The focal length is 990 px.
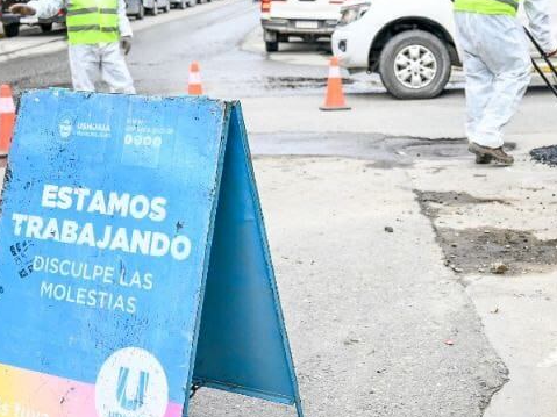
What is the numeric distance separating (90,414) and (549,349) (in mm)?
1911

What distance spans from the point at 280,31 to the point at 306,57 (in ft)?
4.01

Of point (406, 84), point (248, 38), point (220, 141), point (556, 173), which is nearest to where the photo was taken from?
point (220, 141)

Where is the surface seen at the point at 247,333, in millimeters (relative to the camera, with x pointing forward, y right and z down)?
(3248, -97, 403)

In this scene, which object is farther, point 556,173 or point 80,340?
point 556,173

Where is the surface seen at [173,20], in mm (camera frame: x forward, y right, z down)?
(32622, -3375, -6155)

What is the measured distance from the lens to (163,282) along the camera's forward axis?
2.99m

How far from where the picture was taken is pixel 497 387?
3.68m

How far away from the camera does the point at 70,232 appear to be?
126 inches

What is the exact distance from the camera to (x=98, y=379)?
3065 mm

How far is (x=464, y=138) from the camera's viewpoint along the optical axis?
890 centimetres

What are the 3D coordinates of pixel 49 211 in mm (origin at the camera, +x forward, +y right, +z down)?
(3245, -721, 8)

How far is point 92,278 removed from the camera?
3.13 m

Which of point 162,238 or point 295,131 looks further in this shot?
point 295,131

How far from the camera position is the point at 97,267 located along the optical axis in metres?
3.13

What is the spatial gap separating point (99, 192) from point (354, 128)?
667 cm

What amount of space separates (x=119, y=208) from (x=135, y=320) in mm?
349

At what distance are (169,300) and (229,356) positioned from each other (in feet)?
1.37

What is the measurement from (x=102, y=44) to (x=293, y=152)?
2208 millimetres

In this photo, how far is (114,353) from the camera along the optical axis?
305 centimetres

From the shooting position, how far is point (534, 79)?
508 inches

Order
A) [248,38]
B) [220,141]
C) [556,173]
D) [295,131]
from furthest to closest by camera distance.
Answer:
[248,38] → [295,131] → [556,173] → [220,141]
